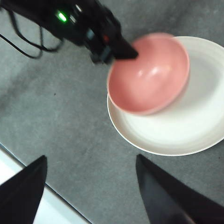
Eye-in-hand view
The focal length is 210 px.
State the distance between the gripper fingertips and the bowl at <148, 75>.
25.1 centimetres.

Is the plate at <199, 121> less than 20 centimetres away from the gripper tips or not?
Nope.

